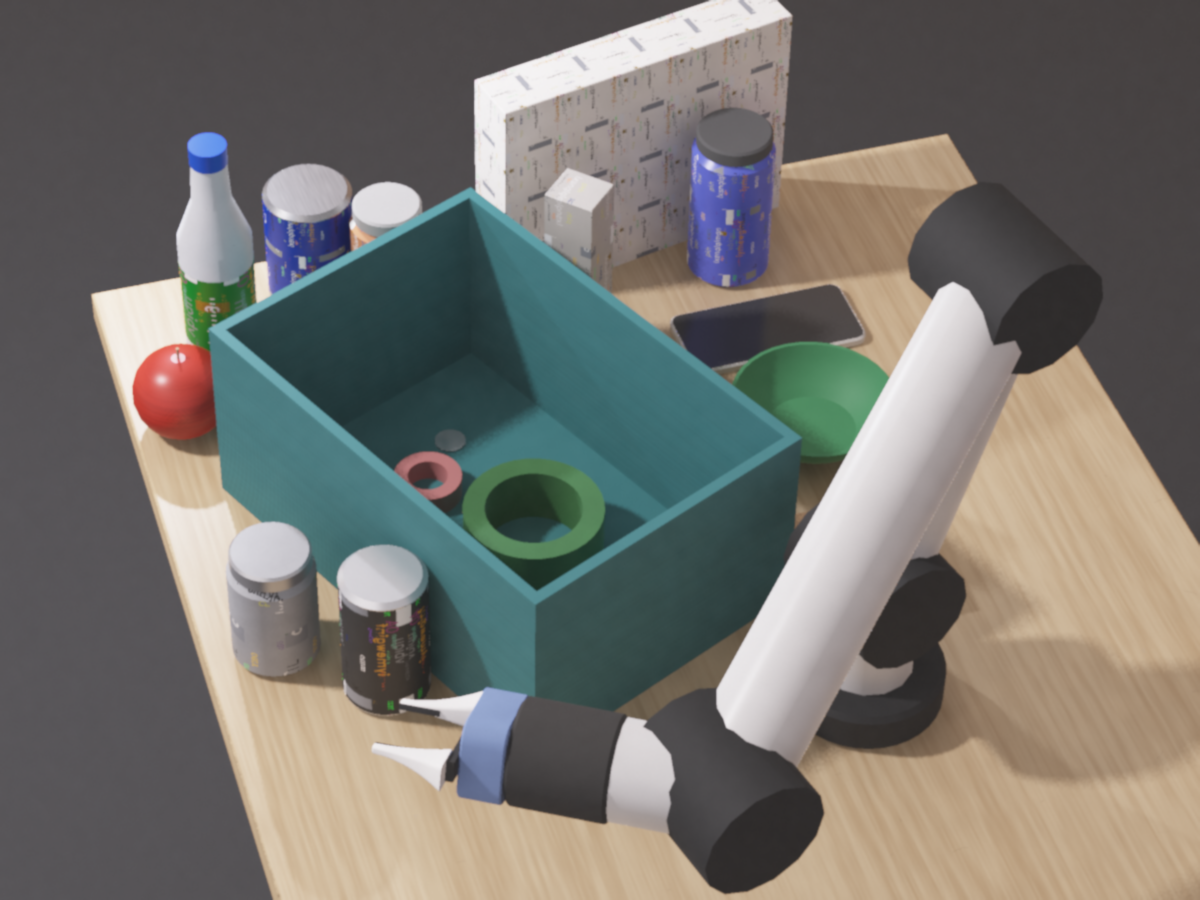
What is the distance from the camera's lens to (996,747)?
249.8cm

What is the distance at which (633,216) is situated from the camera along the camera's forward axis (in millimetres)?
2853

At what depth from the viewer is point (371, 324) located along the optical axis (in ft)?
8.800

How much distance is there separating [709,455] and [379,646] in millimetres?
309

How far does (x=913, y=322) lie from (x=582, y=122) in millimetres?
333

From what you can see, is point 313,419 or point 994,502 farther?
point 994,502

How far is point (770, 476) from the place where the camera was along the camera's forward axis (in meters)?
2.487

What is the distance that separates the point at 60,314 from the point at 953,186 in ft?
3.903

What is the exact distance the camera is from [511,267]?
267.9 centimetres

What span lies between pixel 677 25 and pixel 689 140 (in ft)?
0.333

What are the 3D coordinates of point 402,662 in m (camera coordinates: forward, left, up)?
(2.468, 0.145, -0.156)

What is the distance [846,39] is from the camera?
4119 mm

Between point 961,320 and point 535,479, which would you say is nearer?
point 961,320

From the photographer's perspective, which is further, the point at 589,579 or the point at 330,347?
the point at 330,347

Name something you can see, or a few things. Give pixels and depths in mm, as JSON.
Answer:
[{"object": "can", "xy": [384, 628], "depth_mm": 2438}, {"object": "bottle", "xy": [213, 245], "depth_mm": 2662}]

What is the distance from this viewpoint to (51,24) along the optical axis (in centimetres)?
411.2

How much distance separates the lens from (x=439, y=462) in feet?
8.772

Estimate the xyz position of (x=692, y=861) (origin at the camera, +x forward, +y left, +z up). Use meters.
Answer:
(2.181, -0.060, -0.266)
